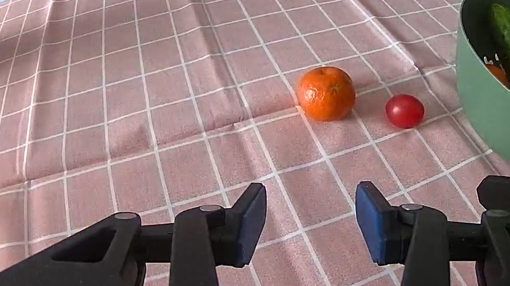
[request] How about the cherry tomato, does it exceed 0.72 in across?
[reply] yes
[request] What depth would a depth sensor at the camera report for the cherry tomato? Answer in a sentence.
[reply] The z-distance from the camera to the cherry tomato is 11.2 in.
